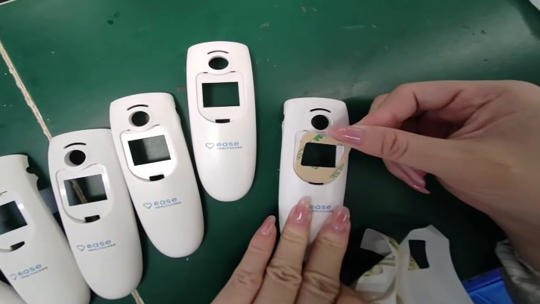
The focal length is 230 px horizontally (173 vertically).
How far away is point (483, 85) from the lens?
115mm

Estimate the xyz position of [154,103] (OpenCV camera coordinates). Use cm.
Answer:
(-7.2, -3.9, 13.2)

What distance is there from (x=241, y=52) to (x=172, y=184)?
119mm

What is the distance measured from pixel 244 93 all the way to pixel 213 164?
0.204ft

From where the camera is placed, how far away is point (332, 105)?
6.05 inches

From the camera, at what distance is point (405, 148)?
0.117 meters

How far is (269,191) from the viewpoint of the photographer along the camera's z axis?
0.564 feet

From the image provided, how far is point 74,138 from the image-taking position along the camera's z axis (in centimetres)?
12.8

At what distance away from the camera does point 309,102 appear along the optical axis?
0.490 feet

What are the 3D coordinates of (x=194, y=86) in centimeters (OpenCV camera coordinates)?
(-4.7, -5.3, 13.3)

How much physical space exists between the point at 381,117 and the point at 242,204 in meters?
0.112

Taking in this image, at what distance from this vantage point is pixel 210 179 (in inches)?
6.01

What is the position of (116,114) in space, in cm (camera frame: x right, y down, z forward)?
(-9.5, -2.9, 13.0)

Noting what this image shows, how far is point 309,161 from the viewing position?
173mm

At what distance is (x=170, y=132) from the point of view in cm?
13.7

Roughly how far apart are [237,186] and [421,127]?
121 millimetres

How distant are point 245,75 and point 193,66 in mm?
34

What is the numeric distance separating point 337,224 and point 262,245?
0.046 m
